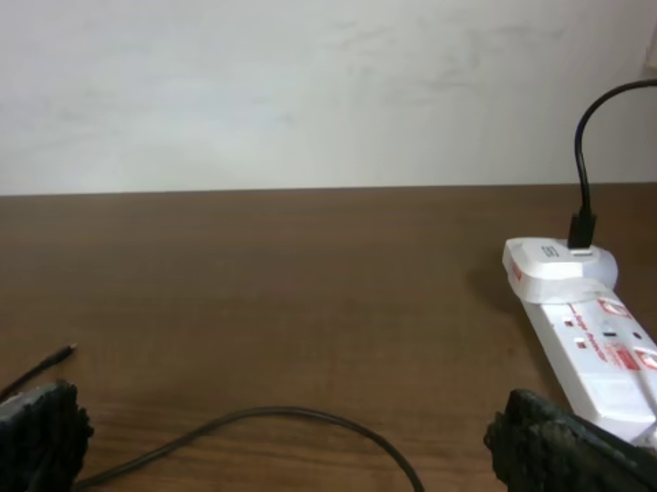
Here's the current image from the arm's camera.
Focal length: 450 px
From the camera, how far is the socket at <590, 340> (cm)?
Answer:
Around 31.8 centimeters
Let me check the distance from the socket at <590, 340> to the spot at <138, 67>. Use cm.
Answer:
Around 57.0 centimeters
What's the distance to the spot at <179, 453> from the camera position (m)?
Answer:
Around 0.273 meters
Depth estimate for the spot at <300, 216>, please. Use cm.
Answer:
Around 55.8 centimeters
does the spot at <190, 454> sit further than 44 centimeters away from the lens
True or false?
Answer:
False
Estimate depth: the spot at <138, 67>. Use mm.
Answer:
Around 555 millimeters
